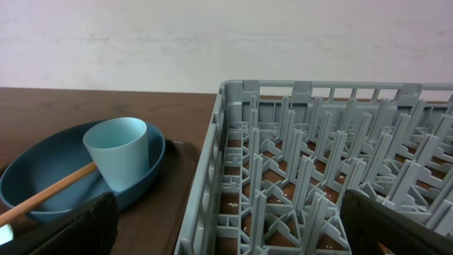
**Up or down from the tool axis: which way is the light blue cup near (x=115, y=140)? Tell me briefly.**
You'd move down.

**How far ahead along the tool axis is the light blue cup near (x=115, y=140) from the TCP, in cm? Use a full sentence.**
Counting only the direction the gripper points, the light blue cup near (x=115, y=140) is ahead of the jaw tips by 20.9 cm.

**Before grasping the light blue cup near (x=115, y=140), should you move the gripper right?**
nope

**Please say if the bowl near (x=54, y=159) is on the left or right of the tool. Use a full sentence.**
For alignment with the bowl near (x=54, y=159), the direction of travel is left.

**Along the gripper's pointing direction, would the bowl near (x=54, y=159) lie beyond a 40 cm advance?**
nope

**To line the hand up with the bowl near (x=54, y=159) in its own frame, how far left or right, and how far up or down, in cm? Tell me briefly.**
Go 25.8 cm to the left and 11.6 cm down.

